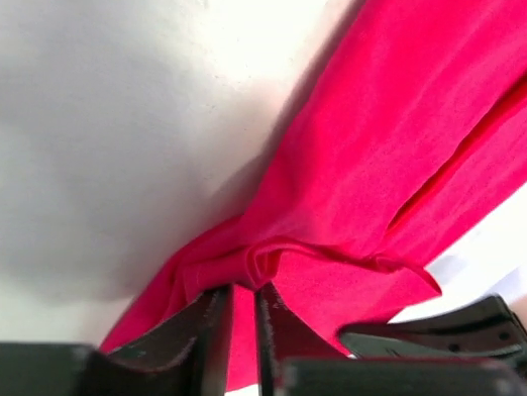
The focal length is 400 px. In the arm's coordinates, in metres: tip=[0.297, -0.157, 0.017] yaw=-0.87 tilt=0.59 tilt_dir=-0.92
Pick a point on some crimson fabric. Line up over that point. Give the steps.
Crimson fabric: at (447, 95)
Where the gripper would land: (243, 280)
Error right in the image ≈ 0.085 m
Error up in the image ≈ 0.050 m
Image right, in the arm's axes = (cos(yaw), sin(yaw)) = (cos(-0.87), sin(-0.87)) = (0.645, -0.764)
Image up, in the arm's axes = (-sin(yaw), cos(yaw)) = (0.764, 0.645)
Move = error right * image right + error up * image up = 0.085 * (0.645, -0.764) + 0.050 * (0.764, 0.645) = (0.093, -0.033) m
Target = tip + move = (0.297, -0.157) + (0.093, -0.033) = (0.390, -0.190) m
Distance to move = sqrt(0.093^2 + (-0.033)^2) = 0.099 m
Lined up already (within 0.02 m)? 0.099 >= 0.02, so no
